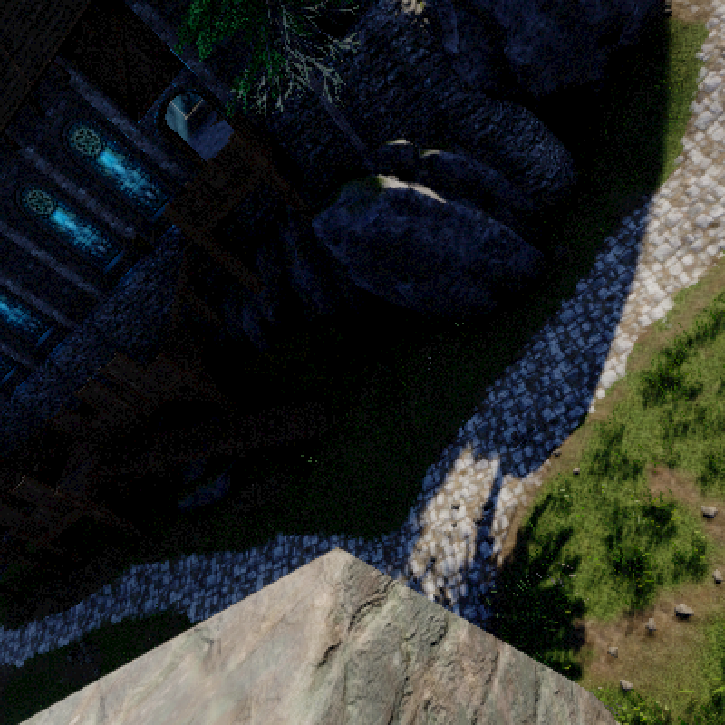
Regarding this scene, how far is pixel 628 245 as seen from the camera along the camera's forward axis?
17.3 metres

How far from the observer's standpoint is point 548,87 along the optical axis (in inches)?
728

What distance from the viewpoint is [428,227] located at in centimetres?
1693

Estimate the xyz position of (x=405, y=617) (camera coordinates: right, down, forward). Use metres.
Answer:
(0.08, 0.53, 1.18)

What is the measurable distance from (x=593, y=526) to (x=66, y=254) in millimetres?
19939

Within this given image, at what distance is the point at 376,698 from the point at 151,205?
2223 centimetres

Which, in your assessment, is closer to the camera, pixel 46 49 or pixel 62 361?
pixel 46 49

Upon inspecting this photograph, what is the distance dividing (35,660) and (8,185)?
1793 cm

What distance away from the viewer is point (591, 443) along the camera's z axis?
14.4 m

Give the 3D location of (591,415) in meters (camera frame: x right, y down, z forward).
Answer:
(5.57, 1.38, 14.83)

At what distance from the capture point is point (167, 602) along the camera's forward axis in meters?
19.4

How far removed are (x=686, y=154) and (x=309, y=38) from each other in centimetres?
1134

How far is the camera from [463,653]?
50.6 inches

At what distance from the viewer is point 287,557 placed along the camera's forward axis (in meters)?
18.1

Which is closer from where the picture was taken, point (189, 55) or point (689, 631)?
point (689, 631)

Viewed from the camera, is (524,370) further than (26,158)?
No

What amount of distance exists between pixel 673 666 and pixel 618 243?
11331 millimetres

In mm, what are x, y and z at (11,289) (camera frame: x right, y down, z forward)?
(-13635, -2809, 21541)

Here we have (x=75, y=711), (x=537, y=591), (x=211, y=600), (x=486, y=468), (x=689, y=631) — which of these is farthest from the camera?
(x=211, y=600)

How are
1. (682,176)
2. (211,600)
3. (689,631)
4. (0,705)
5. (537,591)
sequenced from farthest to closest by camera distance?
1. (0,705)
2. (211,600)
3. (682,176)
4. (537,591)
5. (689,631)

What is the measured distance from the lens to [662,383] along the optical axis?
558 inches

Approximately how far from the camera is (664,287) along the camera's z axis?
15.8 metres

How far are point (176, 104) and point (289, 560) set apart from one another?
942 inches
